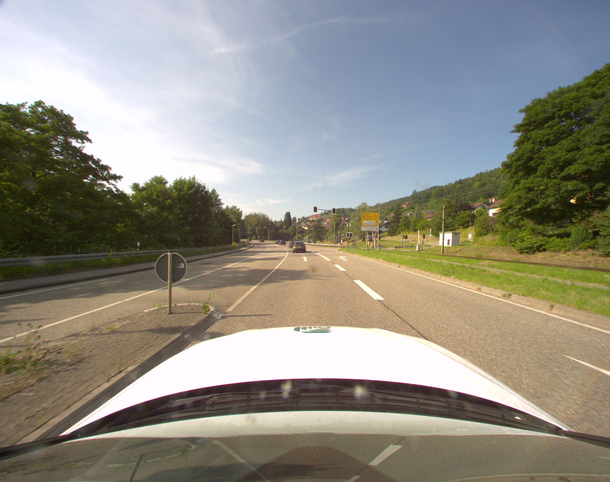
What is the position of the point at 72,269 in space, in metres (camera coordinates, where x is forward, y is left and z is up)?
(10.87, 11.30, -1.40)

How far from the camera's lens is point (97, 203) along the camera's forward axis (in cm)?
1897

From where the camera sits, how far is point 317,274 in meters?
10.5

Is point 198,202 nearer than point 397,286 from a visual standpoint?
No

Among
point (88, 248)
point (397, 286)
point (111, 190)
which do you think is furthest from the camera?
point (111, 190)

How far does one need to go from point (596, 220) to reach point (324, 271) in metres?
27.2

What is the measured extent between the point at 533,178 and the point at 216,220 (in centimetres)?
5232

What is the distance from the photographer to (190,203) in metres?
31.7

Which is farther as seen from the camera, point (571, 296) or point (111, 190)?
point (111, 190)

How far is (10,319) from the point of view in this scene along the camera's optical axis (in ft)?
15.4

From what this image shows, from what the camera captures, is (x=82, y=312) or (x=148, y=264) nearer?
(x=82, y=312)

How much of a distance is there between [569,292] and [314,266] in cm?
1011

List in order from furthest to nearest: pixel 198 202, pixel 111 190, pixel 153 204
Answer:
pixel 198 202, pixel 153 204, pixel 111 190

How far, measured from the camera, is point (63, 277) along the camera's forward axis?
9.66m

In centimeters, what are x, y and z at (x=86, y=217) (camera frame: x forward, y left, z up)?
(1836, 1789, 177)

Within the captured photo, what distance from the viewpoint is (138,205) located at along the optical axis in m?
21.9

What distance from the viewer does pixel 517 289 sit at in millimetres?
5984

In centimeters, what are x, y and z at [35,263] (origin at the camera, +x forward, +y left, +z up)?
(953, 1143, -97)

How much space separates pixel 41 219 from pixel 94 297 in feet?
46.2

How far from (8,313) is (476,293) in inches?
454

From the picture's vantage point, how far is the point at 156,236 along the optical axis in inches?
1088

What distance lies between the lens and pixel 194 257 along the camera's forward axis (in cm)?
2138

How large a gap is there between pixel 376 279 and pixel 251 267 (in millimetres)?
7556
